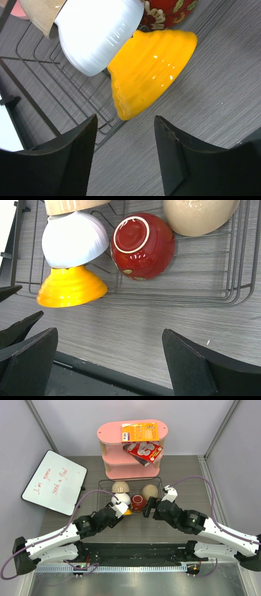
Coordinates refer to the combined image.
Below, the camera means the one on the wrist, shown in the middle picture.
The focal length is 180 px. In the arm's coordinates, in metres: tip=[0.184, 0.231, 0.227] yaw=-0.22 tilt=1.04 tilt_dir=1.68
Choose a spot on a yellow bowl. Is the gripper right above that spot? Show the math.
Yellow bowl: at (72, 287)
Spot straight below the gripper: (166, 330)
Gap right in the picture ≈ -0.117 m
Gap up in the picture ≈ 0.067 m
Picture right, in the arm's axes = (cos(yaw), sin(yaw)) = (cos(-0.22), sin(-0.22)) = (0.976, -0.218)
Picture up, in the arm's axes = (-sin(yaw), cos(yaw)) = (0.218, 0.976)
Move = gap right × picture right + gap up × picture up = -0.117 × (0.976, -0.218) + 0.067 × (0.218, 0.976) = (-0.100, 0.091) m
New position = tip + move = (0.184, 0.231) + (-0.100, 0.091) = (0.084, 0.322) m
Distance to move = √((-0.100)² + 0.091²) = 0.135 m
Lined up (within 0.02 m)? 0.135 ≥ 0.02, so no
